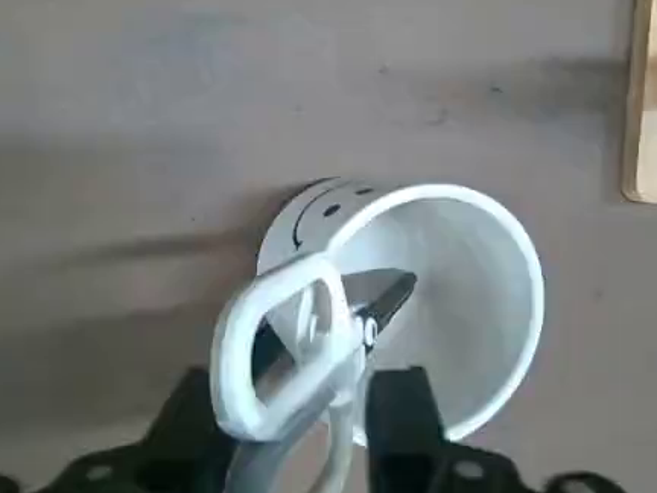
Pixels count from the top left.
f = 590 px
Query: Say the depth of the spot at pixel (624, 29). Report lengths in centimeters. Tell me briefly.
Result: The range from the camera to the spot at pixel (624, 29) is 30.9 centimeters.
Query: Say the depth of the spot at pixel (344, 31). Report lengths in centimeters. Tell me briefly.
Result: The range from the camera to the spot at pixel (344, 31) is 26.0 centimeters.
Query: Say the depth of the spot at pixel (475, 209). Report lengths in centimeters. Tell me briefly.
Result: The range from the camera to the spot at pixel (475, 209) is 19.4 centimeters.
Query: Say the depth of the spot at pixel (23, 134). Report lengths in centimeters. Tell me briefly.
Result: The range from the camera to the spot at pixel (23, 134) is 22.8 centimeters.
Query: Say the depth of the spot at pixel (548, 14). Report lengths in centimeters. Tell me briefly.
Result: The range from the camera to the spot at pixel (548, 14) is 29.2 centimeters.
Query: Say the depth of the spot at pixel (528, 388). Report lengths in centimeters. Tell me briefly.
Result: The range from the camera to the spot at pixel (528, 388) is 33.1 centimeters.
